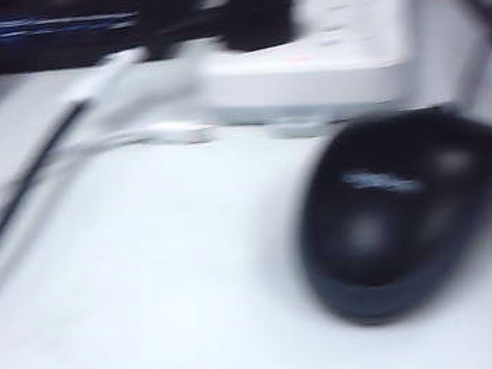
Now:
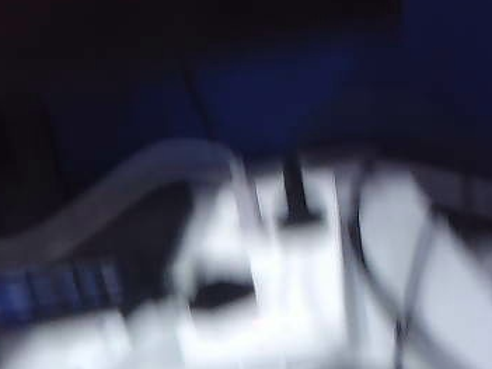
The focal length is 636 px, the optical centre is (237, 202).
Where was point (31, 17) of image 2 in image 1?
out of view
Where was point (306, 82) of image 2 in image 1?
out of view
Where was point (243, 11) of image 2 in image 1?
out of view
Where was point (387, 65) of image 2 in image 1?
out of view
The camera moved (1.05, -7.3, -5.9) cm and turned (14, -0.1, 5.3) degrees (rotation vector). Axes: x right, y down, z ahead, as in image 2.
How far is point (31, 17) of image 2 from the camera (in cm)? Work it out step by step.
In image 1: out of view, so can't triangulate
Estimated depth ≈ 40.4 cm
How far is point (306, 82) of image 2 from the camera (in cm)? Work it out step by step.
In image 1: out of view, so can't triangulate
Estimated depth ≈ 57.9 cm
